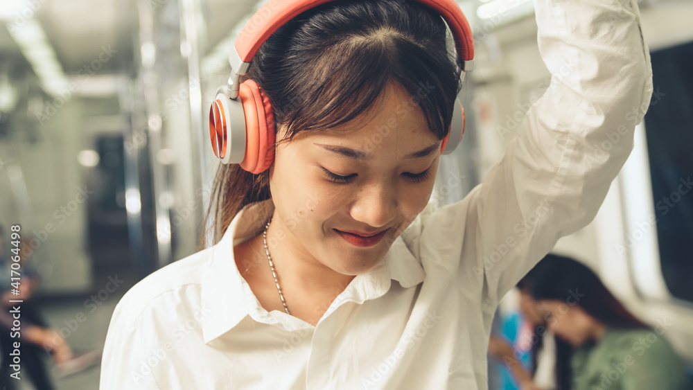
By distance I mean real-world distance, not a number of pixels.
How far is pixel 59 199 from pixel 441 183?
7.22 feet

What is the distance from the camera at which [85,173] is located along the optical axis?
3.14 metres

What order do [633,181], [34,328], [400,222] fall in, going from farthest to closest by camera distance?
[34,328] > [633,181] > [400,222]

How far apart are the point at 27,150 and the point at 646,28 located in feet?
10.6

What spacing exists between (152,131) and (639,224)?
277cm

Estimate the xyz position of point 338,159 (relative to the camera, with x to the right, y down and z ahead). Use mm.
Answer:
(-12, -53, 750)

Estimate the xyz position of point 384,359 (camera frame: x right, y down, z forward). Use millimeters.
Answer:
(66, 285, 875)

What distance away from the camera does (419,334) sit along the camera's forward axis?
88cm

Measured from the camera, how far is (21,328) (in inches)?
107

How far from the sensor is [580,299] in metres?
2.37

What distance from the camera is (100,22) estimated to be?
123 inches

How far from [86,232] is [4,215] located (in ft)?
1.41

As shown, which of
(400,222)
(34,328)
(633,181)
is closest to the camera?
(400,222)

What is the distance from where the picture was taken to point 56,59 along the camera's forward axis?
121 inches

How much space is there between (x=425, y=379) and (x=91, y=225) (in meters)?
2.80

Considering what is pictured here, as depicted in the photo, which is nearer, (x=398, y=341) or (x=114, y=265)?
(x=398, y=341)

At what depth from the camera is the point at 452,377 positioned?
880mm

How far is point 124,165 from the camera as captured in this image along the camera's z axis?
10.7 feet

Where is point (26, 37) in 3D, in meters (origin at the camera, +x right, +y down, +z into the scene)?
(-1.89, -0.93, 2.98)

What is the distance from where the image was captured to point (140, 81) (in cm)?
326

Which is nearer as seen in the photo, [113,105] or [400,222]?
[400,222]

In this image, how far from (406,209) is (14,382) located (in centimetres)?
295

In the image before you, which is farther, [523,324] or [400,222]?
[523,324]
